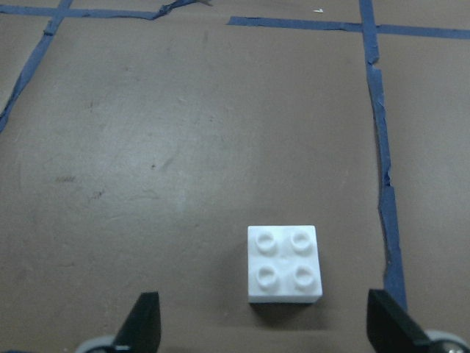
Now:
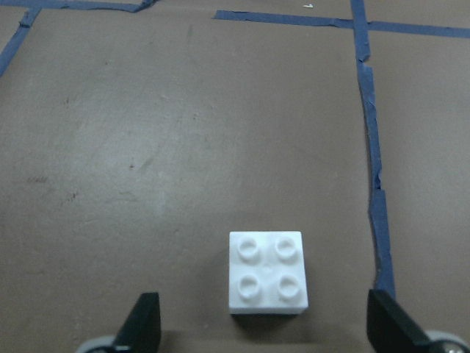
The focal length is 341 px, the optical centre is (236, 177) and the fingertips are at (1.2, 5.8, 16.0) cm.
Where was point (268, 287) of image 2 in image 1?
[285, 277]
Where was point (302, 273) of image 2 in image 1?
[317, 264]
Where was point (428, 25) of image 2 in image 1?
[435, 27]
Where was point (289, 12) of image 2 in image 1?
[300, 17]
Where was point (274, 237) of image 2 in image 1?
[290, 230]
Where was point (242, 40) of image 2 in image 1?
[255, 45]
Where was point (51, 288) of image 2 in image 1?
[81, 279]
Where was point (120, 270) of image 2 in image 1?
[144, 262]
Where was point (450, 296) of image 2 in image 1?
[456, 286]
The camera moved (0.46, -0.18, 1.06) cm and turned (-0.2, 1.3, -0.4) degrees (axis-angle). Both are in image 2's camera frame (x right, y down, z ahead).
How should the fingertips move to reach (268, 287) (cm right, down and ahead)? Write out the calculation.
In image 1: (285, 277)
Lens distortion: small, but there's too little parallax to triangulate reliably
Depth ≈ 13.8 cm
Right of the camera = (x - centre x) × depth / focal length = (268 - 236) × 13.8 / 341 = 1.3 cm
Down from the camera = (y - centre y) × depth / focal length = (287 - 177) × 13.8 / 341 = 4.5 cm
Offset = (right, down, depth) - fingertips = (1.3, 4.5, 13.8) - (1.2, 5.8, 16.0) = (0.1, -1.3, -2.2) cm
Between the fingers? maybe
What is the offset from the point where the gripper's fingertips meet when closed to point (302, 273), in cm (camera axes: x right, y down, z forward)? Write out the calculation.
In image 1: (317, 264)
Lens distortion: small, but there's too little parallax to triangulate reliably
Depth ≈ 14.1 cm
Right of the camera = (x - centre x) × depth / focal length = (302 - 236) × 14.1 / 341 = 2.7 cm
Down from the camera = (y - centre y) × depth / focal length = (273 - 177) × 14.1 / 341 = 4.0 cm
Offset = (right, down, depth) - fingertips = (2.7, 4.0, 14.1) - (1.2, 5.8, 16.0) = (1.5, -1.8, -1.9) cm
Between the fingers? no
